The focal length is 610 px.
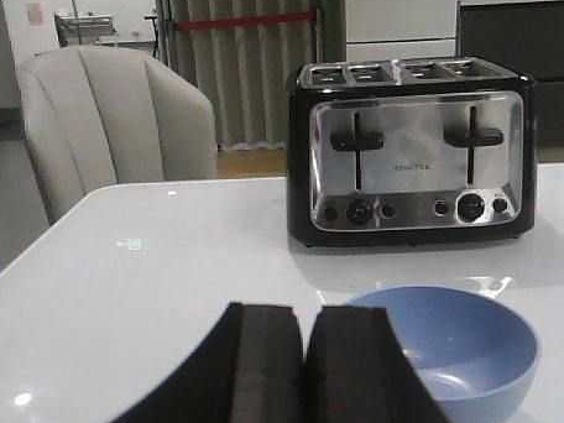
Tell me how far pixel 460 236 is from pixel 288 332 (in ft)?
1.823

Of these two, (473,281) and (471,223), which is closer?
(473,281)

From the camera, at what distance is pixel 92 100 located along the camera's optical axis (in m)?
1.558

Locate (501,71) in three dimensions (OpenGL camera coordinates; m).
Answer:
(0.232, 0.148, -0.640)

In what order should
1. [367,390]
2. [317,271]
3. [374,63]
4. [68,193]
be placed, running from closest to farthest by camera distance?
[367,390]
[317,271]
[374,63]
[68,193]

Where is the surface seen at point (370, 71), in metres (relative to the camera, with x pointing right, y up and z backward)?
(0.105, 0.167, -0.722)

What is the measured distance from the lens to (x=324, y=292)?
56.7cm

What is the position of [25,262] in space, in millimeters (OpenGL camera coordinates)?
(-282, -57, -689)

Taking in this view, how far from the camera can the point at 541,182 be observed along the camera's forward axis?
0.820 m

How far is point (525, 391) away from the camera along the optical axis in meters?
0.344

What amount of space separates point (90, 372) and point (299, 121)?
0.300 meters

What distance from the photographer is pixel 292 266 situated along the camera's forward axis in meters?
0.627

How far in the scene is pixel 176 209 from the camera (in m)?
0.819

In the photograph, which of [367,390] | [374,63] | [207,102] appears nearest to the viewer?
[367,390]

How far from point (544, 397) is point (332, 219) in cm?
28.3

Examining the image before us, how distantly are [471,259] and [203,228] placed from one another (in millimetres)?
320

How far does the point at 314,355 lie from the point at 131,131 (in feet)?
5.133

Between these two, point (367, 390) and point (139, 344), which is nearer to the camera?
point (367, 390)

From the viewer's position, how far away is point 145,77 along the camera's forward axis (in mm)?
1598

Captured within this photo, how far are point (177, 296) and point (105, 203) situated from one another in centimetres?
33.3

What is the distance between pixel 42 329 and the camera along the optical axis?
54.3 centimetres

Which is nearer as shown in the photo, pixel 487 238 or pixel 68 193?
pixel 487 238

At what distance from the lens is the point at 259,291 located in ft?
1.901
